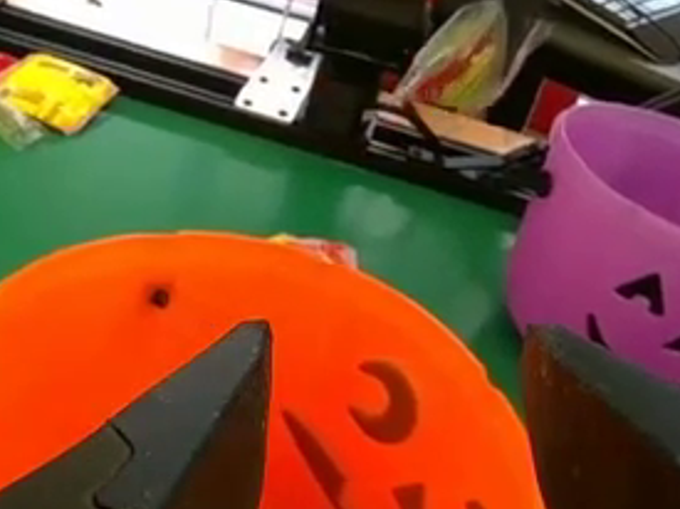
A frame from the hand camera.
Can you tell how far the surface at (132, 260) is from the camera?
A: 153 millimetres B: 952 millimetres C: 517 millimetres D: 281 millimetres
D
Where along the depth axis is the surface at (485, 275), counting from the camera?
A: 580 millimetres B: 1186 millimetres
A
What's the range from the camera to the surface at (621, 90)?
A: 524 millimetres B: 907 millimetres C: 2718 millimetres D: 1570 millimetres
B
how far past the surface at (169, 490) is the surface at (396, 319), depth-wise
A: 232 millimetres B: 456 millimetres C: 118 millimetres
A
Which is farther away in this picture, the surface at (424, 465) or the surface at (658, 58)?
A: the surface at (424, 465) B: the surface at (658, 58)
B
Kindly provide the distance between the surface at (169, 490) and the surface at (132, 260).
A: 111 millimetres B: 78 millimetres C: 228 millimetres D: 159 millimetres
C
